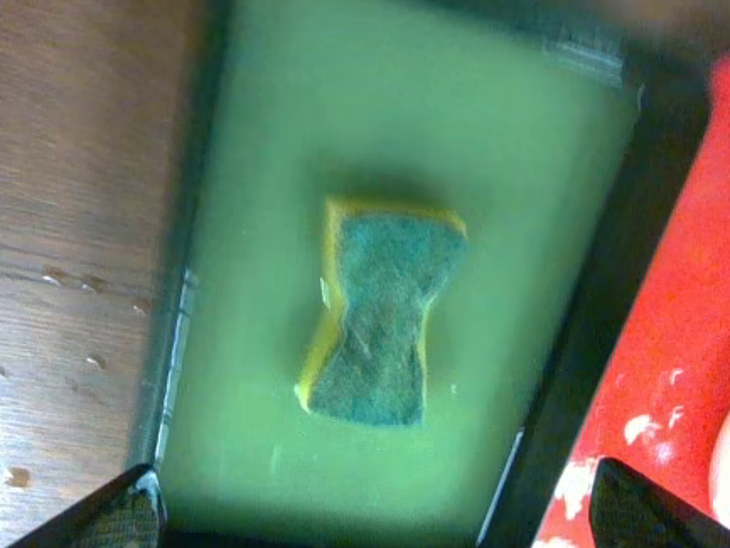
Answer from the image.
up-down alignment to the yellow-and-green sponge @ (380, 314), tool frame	down 3.3 centimeters
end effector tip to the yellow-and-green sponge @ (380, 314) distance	13.2 centimeters
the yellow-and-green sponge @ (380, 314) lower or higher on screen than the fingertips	higher
